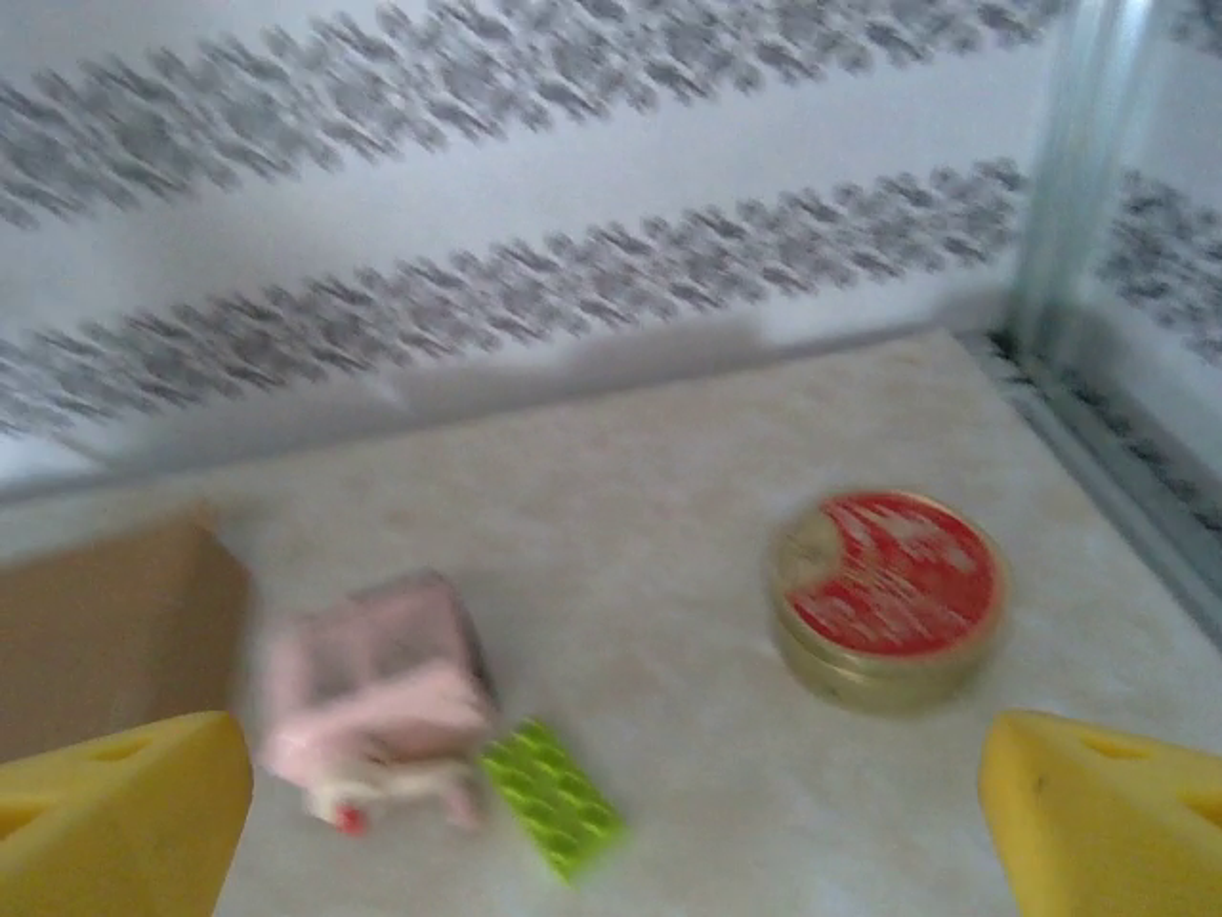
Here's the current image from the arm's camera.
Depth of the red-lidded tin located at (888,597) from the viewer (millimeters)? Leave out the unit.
308
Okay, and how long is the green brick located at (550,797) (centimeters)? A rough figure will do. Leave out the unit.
6
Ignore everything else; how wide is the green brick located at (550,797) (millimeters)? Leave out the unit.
31
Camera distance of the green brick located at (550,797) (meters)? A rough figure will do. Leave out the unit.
0.30
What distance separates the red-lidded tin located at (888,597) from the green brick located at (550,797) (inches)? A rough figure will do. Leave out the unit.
6
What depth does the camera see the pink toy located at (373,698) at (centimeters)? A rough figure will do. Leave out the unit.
29
